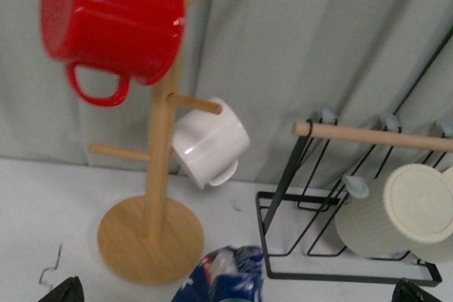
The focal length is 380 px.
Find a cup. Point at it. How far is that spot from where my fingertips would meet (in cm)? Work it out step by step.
Where the fingertips would meet: at (230, 281), depth ~ 10.2 cm
Cup: at (113, 20), depth ~ 21.4 cm
Ahead = object depth - fingertip depth = 21.4 - 10.2 = 11.2 cm
Right of the fingertips ~ -5.6 cm
Down from the fingertips ~ -12.4 cm
Distance = sqrt(ahead**2 + right**2 + down**2) = sqrt(11.2**2 + (-5.6)**2 + (-12.4)**2) = 17.6 cm
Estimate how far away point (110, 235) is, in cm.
44.4
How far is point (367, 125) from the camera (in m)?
0.446
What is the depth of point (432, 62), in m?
0.391
